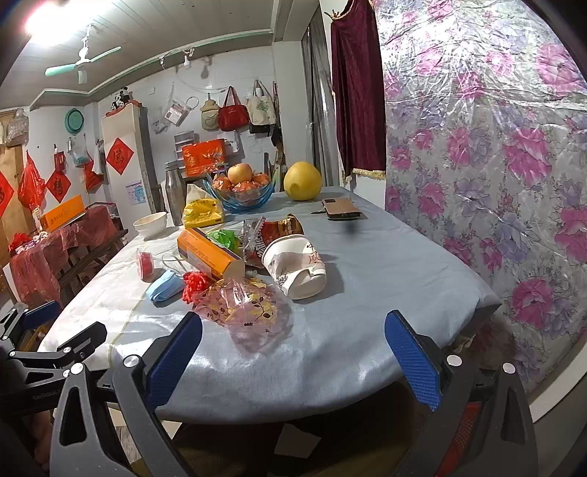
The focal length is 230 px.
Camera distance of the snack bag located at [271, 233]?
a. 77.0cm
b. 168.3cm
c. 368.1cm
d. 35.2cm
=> d
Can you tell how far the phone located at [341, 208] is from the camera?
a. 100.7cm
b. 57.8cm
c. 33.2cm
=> b
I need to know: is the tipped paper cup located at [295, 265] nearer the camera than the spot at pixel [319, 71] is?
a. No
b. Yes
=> b
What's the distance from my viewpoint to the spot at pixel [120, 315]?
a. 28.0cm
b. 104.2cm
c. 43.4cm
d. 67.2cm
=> a
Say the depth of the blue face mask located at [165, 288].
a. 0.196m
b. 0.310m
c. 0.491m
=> b
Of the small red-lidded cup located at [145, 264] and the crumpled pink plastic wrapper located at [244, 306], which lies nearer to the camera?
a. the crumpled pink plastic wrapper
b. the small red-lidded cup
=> a
